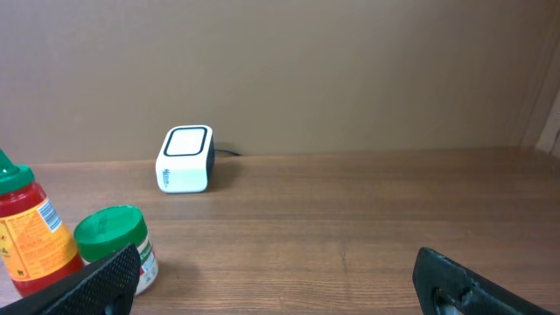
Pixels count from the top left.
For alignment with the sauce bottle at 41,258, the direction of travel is left.
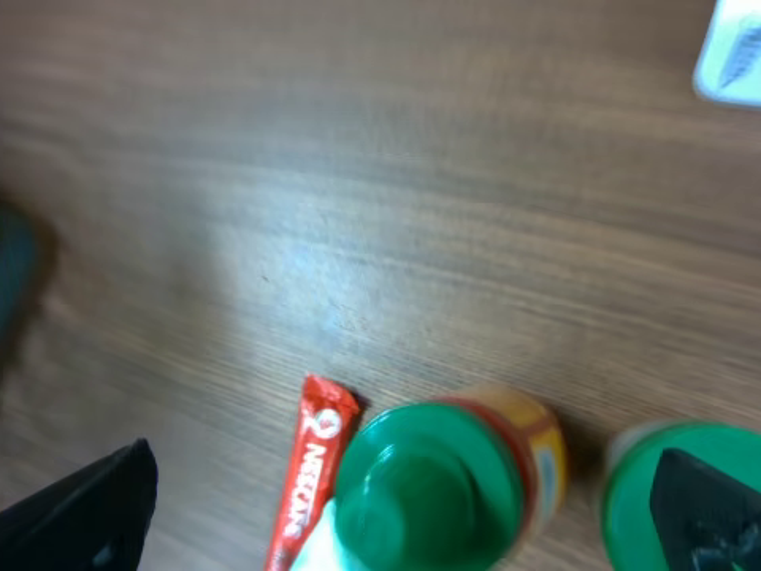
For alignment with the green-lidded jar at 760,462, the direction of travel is right.
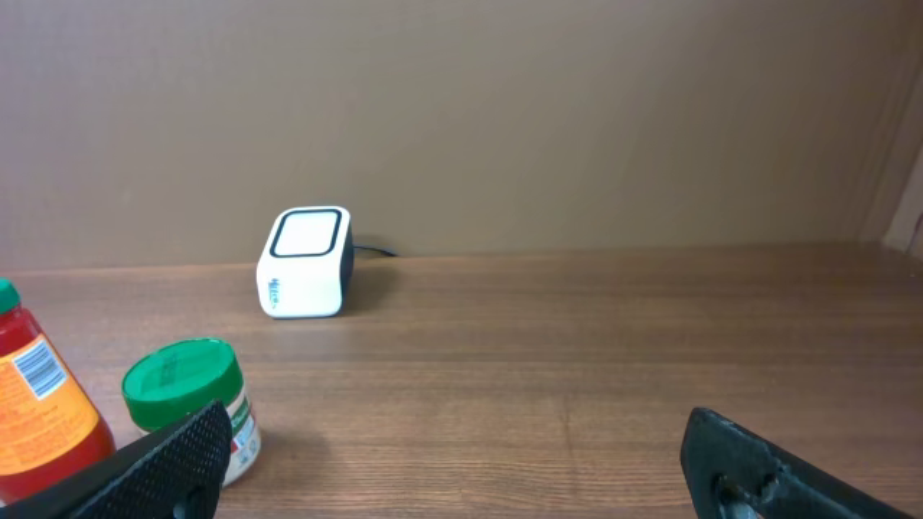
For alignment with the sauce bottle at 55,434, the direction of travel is left.
